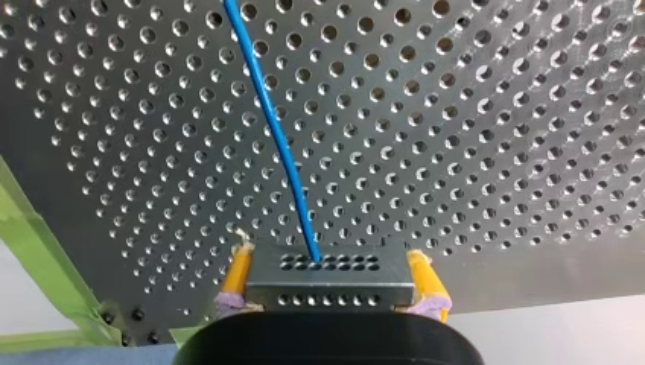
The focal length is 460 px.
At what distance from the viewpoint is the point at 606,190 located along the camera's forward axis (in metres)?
0.30

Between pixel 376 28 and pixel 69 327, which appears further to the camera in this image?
pixel 69 327

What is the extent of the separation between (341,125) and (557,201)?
0.15 meters

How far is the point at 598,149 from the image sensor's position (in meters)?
0.28

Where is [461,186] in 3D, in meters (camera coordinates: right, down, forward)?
(0.090, -0.006, 0.302)

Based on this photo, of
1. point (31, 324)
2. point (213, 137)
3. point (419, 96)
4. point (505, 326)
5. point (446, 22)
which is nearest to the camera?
point (446, 22)

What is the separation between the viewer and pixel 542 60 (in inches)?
9.98

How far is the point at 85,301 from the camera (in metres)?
0.39

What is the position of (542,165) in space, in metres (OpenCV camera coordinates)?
(0.137, -0.019, 0.290)

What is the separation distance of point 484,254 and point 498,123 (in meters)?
0.10

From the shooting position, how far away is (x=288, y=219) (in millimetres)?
329

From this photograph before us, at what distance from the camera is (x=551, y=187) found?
11.75 inches

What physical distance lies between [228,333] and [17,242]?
13.86 inches

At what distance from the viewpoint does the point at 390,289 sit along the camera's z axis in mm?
111

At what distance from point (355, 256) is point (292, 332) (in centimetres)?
4.5

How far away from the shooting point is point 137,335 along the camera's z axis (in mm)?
408

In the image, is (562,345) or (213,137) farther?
(562,345)

